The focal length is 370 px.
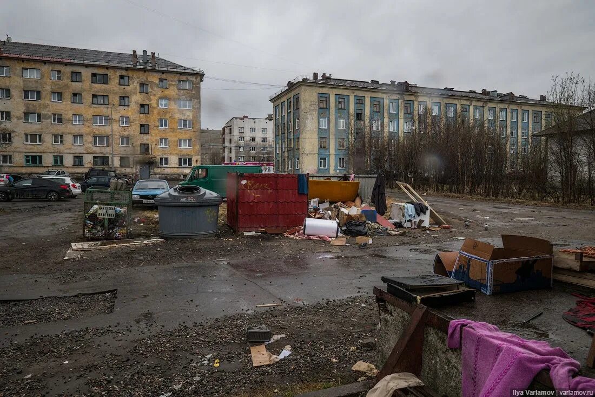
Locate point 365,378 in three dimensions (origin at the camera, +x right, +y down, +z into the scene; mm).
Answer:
(622, 1636, 3396)

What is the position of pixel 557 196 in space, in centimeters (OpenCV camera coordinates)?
(1499, -12, 2156)

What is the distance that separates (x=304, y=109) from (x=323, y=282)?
4870cm

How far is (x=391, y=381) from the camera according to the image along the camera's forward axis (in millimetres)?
2795

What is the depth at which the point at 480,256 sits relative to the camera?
155 inches

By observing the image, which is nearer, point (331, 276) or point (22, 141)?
point (331, 276)

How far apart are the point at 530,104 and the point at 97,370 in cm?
7463

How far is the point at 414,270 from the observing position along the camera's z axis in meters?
7.64

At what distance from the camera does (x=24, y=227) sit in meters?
13.2

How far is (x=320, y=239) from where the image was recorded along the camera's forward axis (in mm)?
11227

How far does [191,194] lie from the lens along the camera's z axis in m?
10.9

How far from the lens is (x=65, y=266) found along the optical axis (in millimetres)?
7926

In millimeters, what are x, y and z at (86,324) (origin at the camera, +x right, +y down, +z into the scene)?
(-2694, 1608, 4770)

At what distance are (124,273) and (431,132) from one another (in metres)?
32.6

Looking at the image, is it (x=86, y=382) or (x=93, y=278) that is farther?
(x=93, y=278)

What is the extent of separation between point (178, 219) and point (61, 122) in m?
46.0

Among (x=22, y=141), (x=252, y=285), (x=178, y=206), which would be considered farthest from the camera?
(x=22, y=141)

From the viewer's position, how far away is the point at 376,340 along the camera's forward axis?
384 cm

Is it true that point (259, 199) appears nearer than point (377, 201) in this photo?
Yes

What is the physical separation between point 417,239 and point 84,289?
895 cm

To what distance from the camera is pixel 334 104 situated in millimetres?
54125

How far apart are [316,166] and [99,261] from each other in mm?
46985

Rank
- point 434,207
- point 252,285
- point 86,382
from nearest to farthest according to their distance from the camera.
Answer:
point 86,382 → point 252,285 → point 434,207
